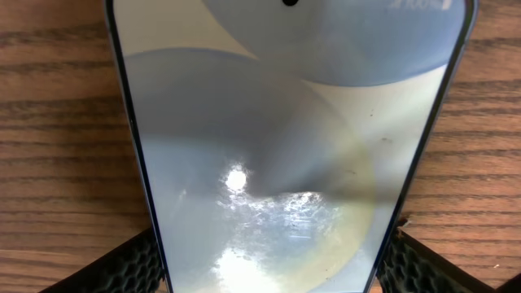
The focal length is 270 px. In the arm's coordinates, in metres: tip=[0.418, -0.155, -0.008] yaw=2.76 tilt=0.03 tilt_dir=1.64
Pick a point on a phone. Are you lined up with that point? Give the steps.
Phone: at (285, 90)
Where the gripper would land: (258, 240)
Error right in the picture ≈ 0.006 m
Error up in the picture ≈ 0.056 m
Picture right, in the arm's axes = (cos(yaw), sin(yaw)) = (cos(2.76), sin(2.76)) = (-0.928, 0.372)
Picture up, in the arm's axes = (-sin(yaw), cos(yaw)) = (-0.372, -0.928)
Move = error right * picture right + error up * picture up = 0.006 * (-0.928, 0.372) + 0.056 * (-0.372, -0.928) = (-0.026, -0.050) m
Target = tip + move = (0.418, -0.155) + (-0.026, -0.050) = (0.392, -0.205) m
Distance to move = sqrt((-0.026)^2 + (-0.050)^2) = 0.056 m
Lined up (within 0.02 m)? 0.056 >= 0.02, so no
